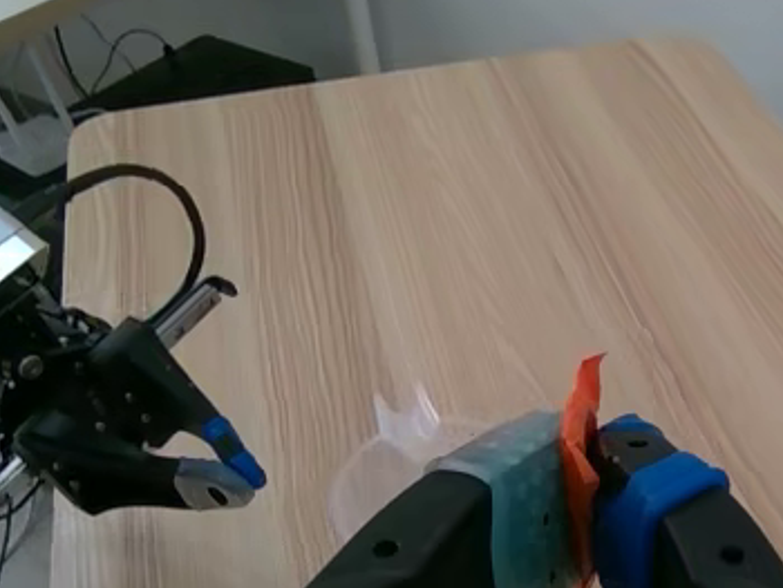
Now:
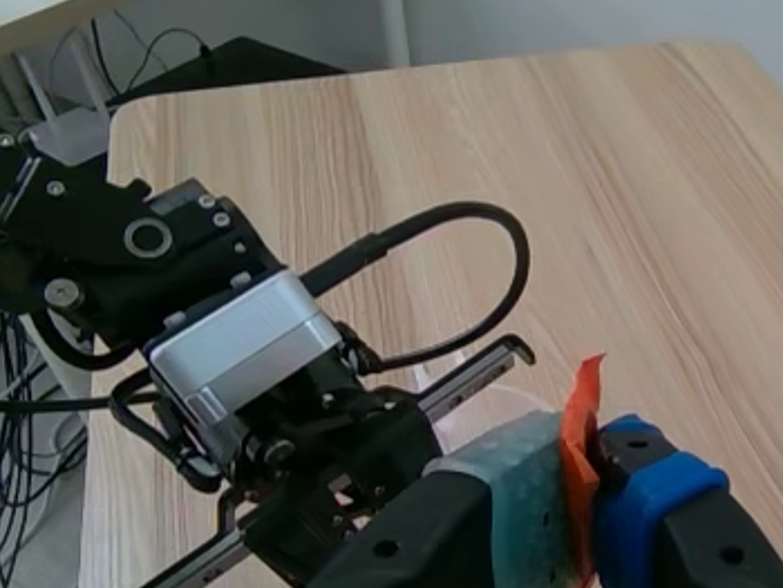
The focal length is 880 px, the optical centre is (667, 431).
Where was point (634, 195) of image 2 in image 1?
[600, 203]
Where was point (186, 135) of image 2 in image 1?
[146, 153]
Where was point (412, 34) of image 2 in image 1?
[379, 30]
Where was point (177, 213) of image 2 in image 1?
moved
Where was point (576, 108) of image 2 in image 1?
[541, 113]
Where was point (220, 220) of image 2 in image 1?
moved
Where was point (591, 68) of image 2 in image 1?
[556, 69]
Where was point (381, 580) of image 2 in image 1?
on the gripper
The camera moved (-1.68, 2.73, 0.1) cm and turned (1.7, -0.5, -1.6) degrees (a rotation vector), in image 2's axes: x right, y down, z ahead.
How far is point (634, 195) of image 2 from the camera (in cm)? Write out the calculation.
Match in image 1: (600, 203)
Lens distortion: small
With the camera's turn undone = (600, 203) rotated by (-1.7, 0.5, 1.6) degrees = (614, 229)
Shift in y = 229 − 195 = 34 px
Pixels from centre = 229 − 431 = -202 px
Depth = (focal length × move down − pixels from centre × move ahead) / shift = (880 × 2.73 − (-202) × 0.1) / 34 = (2402.4 − (-20.2)) / 34 = 2422.6 / 34 = 71.3 cm
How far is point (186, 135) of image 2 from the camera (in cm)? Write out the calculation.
Match in image 1: (146, 153)
Lens distortion: too large to triangulate
Estimated depth ≈ 73.7 cm
